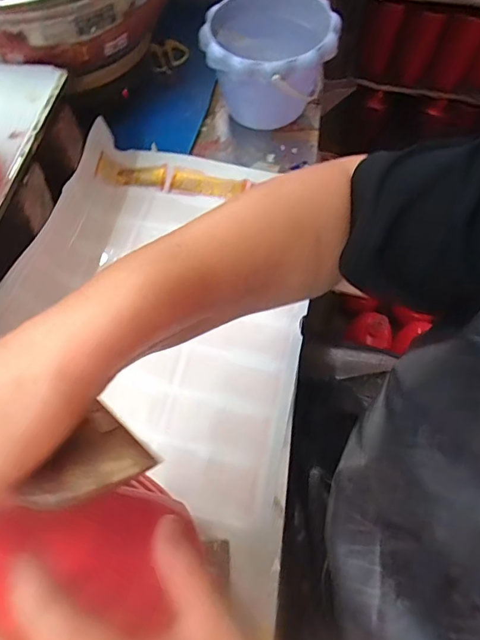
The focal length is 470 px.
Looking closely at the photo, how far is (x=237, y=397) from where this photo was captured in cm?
45.1

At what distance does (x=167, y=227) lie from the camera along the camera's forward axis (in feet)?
1.76

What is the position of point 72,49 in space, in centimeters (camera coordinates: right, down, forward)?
(-17.4, -28.2, 46.8)

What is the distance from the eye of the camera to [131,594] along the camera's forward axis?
0.23m

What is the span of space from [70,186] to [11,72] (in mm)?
126

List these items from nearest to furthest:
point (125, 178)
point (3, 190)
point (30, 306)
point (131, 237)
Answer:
point (3, 190) → point (30, 306) → point (131, 237) → point (125, 178)

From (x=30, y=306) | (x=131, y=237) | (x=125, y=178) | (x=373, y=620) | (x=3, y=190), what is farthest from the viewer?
(x=125, y=178)

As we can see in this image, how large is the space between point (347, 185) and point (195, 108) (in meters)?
0.40

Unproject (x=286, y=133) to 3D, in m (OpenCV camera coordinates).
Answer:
(0.061, -0.246, 0.614)

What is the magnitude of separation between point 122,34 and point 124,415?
1.334 feet

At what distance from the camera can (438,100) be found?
1204 mm

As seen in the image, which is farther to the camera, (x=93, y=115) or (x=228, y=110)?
(x=228, y=110)

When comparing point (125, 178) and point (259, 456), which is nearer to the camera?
point (259, 456)

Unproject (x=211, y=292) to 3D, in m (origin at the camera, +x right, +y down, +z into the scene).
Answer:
(-0.016, -0.015, 0.249)

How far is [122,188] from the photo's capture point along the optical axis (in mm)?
570

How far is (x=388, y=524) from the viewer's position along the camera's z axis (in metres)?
0.26

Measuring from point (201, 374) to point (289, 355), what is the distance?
0.09 m

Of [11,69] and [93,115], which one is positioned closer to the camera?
[11,69]

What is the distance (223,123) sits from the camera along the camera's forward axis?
0.62m

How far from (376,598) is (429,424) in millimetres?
94

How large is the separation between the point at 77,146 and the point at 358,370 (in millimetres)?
397

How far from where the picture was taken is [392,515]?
0.26 meters

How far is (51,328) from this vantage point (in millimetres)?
195
